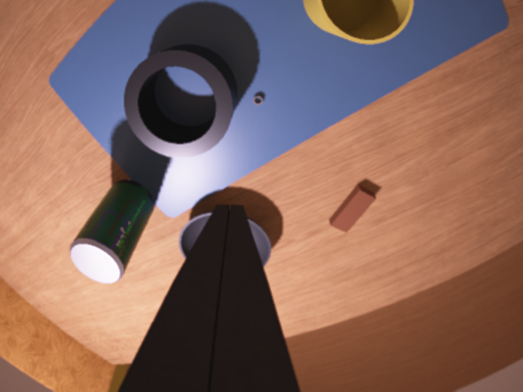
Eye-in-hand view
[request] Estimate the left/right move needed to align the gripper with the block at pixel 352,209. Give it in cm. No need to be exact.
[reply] Roughly 13 centimetres right.
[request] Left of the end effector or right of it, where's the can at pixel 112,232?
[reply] I'd say left.
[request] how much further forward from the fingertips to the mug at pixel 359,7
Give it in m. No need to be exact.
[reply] Approximately 0.18 metres.
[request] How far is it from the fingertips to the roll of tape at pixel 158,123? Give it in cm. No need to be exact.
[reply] It's 19 centimetres.
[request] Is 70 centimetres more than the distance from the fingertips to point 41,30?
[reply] yes
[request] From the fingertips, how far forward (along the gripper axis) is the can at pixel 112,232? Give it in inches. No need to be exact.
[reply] That'd be 4 inches.
